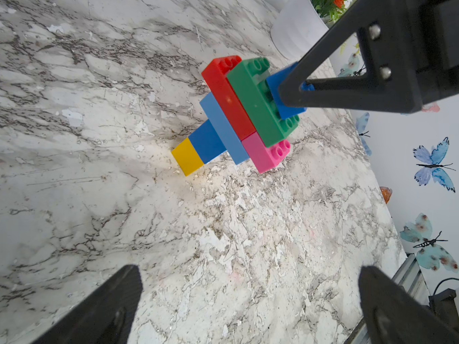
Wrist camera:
What's the distance to the light blue block located at (221,123) from the camera position? In cm, please.
18.0 cm.

Tell me the sideways distance I'd have to cover to line up with the light blue block located at (221,123). In cm, please.
2.1 cm left.

If the gripper were to line up with the red block located at (216,71), would it shift left or right?
Left.

Would the red block located at (216,71) remain out ahead of the end effector after it moves 5 cm forward?
Yes.

From the end effector's own viewpoint, up or down to point at the red block located at (216,71)?
Up.

Up or down in my own frame, to aim at the light blue block located at (221,123)?
Up.

